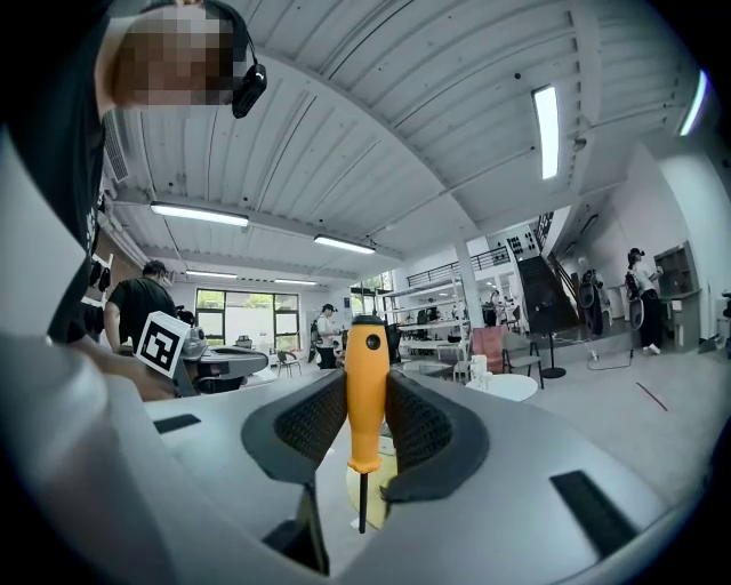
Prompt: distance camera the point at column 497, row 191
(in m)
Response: 2.144 meters

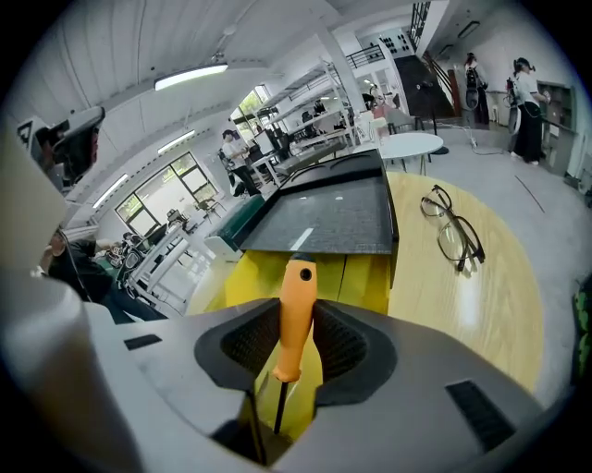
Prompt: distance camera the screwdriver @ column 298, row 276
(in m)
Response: 0.101 meters

